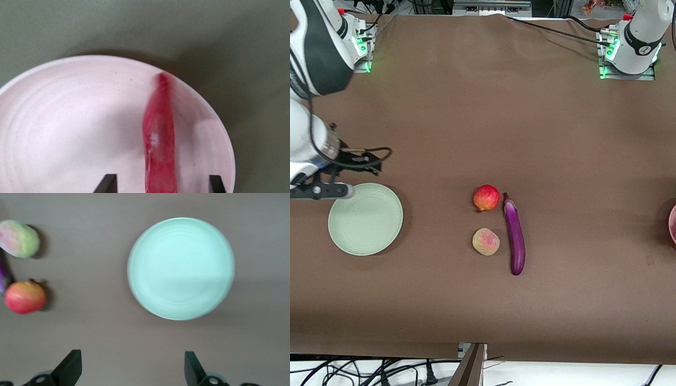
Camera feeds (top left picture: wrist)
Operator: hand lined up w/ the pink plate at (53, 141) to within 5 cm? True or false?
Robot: false
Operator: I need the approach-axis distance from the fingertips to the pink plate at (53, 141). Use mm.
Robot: about 34 mm
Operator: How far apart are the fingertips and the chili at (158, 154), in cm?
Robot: about 2.4 cm
